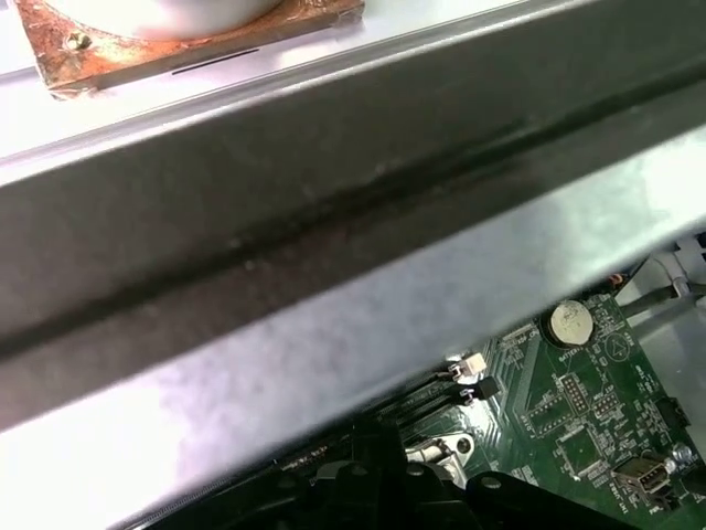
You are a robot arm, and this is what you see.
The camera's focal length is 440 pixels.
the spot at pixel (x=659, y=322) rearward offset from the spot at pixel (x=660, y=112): 7.3 inches.
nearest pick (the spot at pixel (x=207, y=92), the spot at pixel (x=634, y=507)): The spot at pixel (x=634, y=507).
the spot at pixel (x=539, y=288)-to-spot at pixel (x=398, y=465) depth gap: 3.3 inches.
